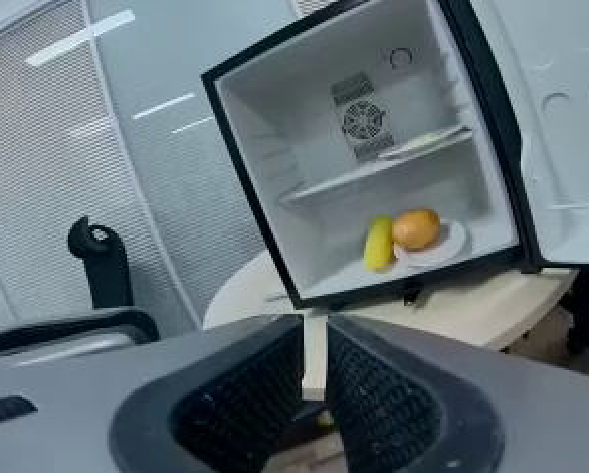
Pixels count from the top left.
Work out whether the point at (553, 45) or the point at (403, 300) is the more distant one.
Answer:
the point at (403, 300)
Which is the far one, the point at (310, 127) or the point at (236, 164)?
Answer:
the point at (310, 127)
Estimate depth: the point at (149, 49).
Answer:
1.281 m
